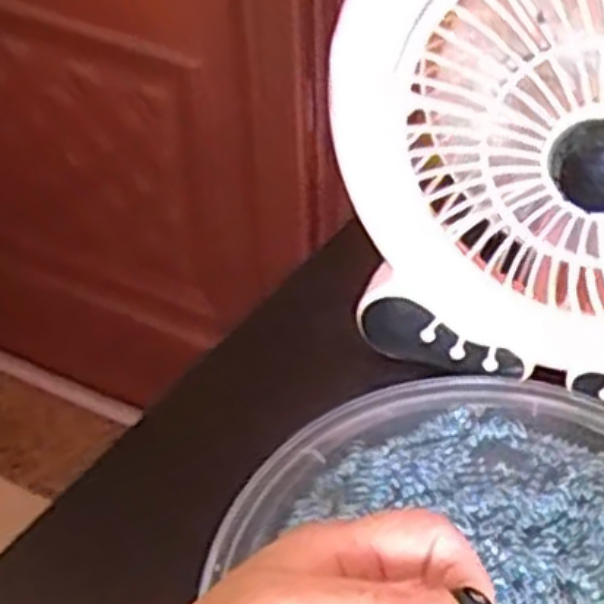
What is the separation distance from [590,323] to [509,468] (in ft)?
0.262

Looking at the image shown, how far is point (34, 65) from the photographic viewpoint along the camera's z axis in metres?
1.092

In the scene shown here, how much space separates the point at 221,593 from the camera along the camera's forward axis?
0.287 m

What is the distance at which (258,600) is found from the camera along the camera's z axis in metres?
0.275

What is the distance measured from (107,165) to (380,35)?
81.4cm

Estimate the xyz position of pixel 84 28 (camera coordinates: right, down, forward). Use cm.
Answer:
(-21.3, -27.1, 100.2)

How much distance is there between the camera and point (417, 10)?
39.0 cm

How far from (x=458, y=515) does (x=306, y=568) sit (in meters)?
0.143

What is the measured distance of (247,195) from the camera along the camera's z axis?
41.99 inches

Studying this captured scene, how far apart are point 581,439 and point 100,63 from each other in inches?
29.19

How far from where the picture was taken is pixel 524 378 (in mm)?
465

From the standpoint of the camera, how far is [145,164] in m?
1.134

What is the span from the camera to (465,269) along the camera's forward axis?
453 millimetres

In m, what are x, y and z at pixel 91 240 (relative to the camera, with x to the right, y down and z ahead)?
(-0.271, -0.079, 1.308)

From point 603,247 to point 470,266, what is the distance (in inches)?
2.62

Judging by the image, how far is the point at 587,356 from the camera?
0.451 metres

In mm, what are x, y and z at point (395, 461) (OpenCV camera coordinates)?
(43, 74, 436)
